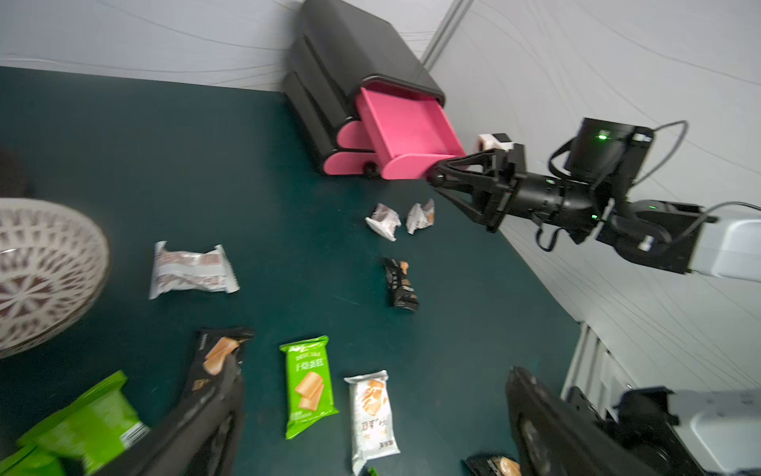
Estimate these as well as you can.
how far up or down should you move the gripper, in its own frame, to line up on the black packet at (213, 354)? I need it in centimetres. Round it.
down: 12
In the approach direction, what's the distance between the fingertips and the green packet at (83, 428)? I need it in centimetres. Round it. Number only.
4
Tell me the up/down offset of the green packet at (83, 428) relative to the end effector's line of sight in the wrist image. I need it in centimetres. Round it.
down: 10
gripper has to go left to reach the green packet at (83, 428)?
yes
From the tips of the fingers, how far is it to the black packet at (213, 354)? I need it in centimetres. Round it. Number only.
22
